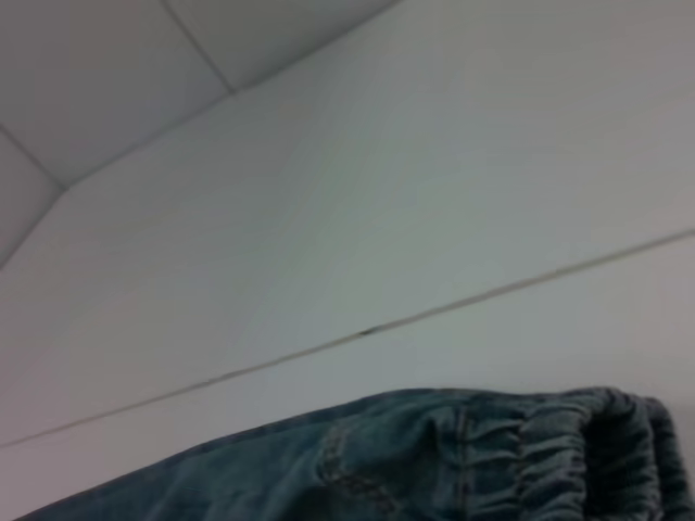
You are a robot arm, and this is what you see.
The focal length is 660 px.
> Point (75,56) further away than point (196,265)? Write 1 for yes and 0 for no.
1
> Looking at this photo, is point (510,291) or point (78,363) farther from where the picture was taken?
point (78,363)
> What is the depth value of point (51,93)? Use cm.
98.2
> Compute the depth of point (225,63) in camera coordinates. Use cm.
92.2
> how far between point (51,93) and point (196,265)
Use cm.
54.8
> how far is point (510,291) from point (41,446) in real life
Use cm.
38.5
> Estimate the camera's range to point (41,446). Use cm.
51.2
